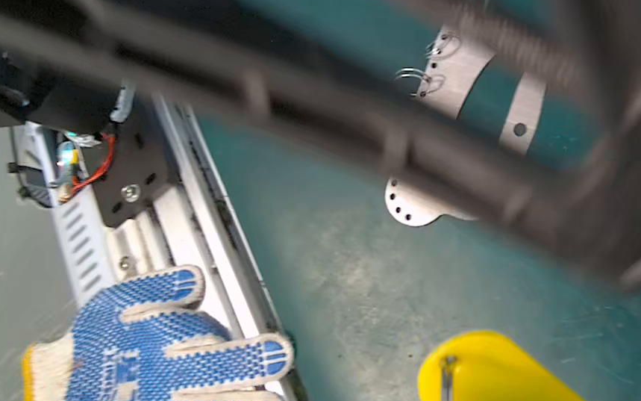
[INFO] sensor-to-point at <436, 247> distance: 30.9 centimeters
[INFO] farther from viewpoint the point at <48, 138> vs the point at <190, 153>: the point at <48, 138>
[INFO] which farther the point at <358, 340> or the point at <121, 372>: the point at <121, 372>
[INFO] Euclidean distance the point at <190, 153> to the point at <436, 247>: 21.7 centimeters
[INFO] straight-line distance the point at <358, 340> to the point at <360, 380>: 2.2 centimeters
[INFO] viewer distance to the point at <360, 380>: 32.1 centimeters
